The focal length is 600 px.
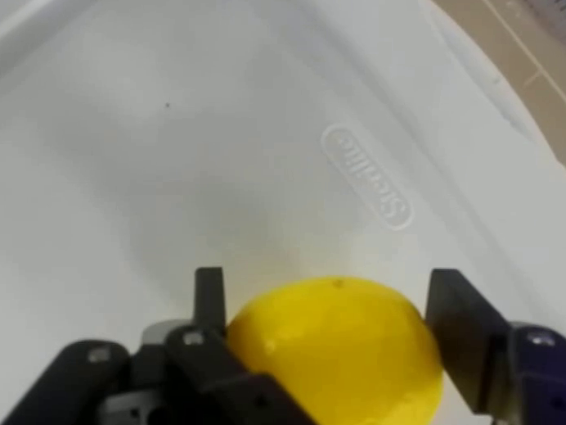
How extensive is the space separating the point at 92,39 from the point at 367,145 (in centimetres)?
9.2

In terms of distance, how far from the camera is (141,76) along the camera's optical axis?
0.603ft

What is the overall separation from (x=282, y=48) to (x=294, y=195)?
0.047 m

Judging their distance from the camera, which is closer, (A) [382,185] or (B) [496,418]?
(B) [496,418]

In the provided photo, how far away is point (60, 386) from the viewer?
0.101m

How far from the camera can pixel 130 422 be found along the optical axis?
0.111 m

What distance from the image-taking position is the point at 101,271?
0.177m

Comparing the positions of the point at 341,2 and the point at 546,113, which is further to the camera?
the point at 546,113

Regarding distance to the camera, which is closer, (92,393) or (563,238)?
(92,393)

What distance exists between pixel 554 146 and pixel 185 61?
0.970 ft

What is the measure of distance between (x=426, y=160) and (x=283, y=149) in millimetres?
46

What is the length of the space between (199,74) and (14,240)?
3.00 inches

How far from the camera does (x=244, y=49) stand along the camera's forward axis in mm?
191

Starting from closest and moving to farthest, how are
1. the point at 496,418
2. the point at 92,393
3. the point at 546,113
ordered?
1. the point at 92,393
2. the point at 496,418
3. the point at 546,113

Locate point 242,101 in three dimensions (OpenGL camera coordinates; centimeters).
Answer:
(-1.3, 3.5, -19.0)

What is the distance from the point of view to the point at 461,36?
0.217m

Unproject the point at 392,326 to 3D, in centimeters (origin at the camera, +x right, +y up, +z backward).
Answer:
(2.7, -2.8, -15.2)

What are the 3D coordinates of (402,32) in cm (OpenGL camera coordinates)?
(3.7, 5.7, -19.8)

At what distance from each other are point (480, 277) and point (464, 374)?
0.060 meters

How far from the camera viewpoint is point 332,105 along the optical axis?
0.195 metres

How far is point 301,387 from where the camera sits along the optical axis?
5.61 inches

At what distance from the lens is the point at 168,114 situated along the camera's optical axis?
0.185m

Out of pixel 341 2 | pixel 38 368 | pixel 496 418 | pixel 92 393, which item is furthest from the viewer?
pixel 341 2
